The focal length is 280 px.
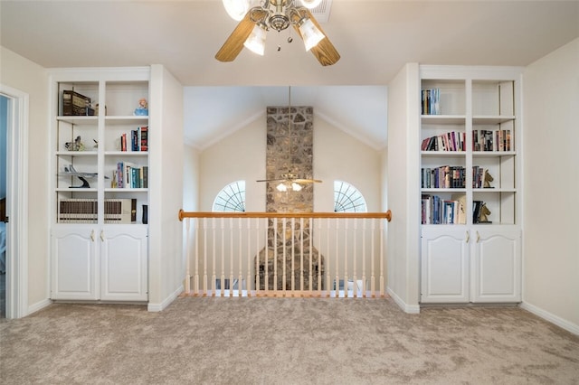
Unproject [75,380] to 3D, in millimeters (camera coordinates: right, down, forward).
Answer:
(-1273, 1122, 1637)

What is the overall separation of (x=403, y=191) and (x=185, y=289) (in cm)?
255

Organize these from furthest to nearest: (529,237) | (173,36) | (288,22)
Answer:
(529,237)
(173,36)
(288,22)

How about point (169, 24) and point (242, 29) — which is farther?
point (169, 24)

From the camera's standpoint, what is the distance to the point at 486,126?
2922mm

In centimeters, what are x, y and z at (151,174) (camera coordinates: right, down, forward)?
(-132, -17, 263)

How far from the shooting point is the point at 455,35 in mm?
2143

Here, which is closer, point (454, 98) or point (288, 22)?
point (288, 22)

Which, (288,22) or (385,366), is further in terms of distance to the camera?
(385,366)

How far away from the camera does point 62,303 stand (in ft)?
9.02

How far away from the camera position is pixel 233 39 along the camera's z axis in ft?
4.70

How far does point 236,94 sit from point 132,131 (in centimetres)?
278

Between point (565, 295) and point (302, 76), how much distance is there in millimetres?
3014

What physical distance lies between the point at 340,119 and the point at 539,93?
4.09 meters

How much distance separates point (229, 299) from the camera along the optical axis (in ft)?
9.60

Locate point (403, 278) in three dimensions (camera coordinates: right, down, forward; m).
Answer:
(1.11, 0.85, 2.70)

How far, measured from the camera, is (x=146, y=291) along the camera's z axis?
2680 millimetres

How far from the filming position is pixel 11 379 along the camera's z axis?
164cm

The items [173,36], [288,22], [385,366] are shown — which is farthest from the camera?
[173,36]

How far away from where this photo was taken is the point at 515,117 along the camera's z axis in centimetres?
269

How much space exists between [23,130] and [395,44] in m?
3.33

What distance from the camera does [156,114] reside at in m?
2.63

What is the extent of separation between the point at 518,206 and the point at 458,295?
1.05m
